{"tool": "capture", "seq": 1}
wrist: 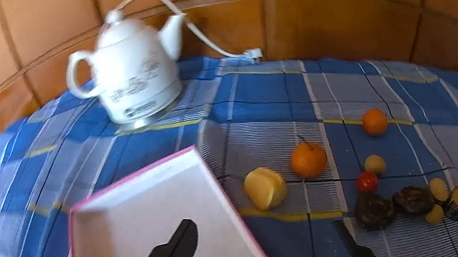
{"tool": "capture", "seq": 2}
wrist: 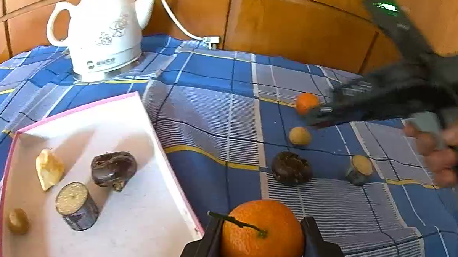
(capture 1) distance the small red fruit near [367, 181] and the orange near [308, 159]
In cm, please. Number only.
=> 7.2
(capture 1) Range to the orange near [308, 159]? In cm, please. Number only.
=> 25.4
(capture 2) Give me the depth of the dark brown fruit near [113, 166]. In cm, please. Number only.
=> 17.6
